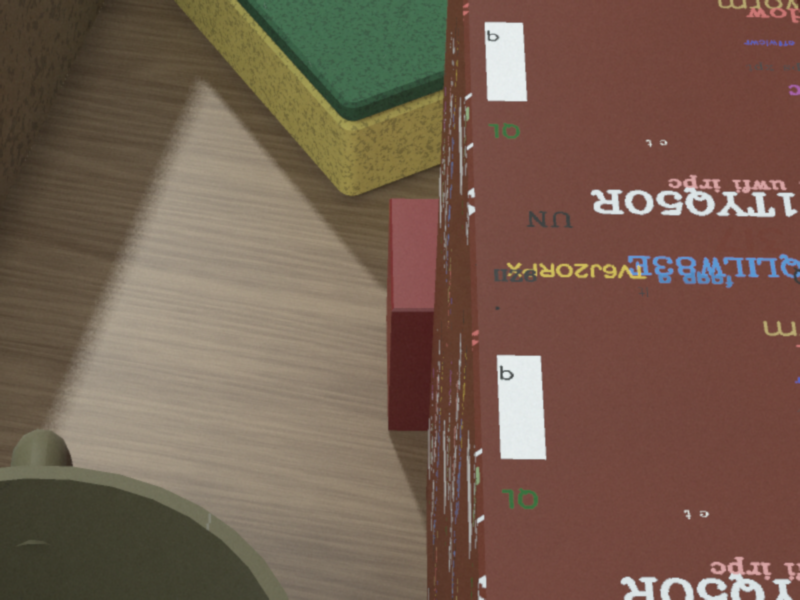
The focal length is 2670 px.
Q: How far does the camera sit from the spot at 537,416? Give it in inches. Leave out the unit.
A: 13.8
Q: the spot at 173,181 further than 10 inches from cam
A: Yes.
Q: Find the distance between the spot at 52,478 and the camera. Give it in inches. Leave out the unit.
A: 17.7
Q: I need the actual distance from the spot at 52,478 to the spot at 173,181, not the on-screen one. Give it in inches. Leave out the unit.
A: 8.6
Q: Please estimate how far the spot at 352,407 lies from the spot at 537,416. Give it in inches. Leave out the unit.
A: 10.1
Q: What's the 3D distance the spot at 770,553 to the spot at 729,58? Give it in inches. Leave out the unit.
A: 3.9
